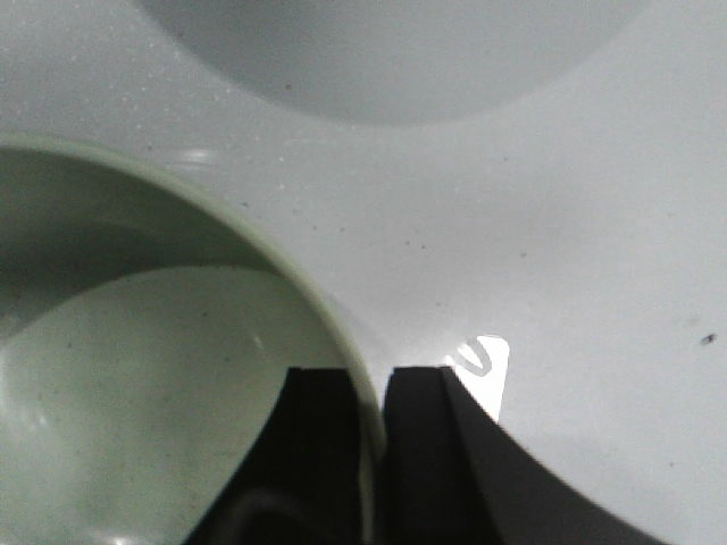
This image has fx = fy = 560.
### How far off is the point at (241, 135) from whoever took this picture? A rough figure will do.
It's roughly 0.15 metres from the lens.

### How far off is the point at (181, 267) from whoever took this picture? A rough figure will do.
It's roughly 0.15 metres from the lens.

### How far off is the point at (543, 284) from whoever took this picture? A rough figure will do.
It's roughly 0.16 metres from the lens.

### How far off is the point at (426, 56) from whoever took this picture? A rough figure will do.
It's roughly 0.15 metres from the lens.

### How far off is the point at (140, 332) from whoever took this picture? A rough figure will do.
It's roughly 0.15 metres from the lens.

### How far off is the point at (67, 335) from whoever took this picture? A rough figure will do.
It's roughly 0.15 metres from the lens.

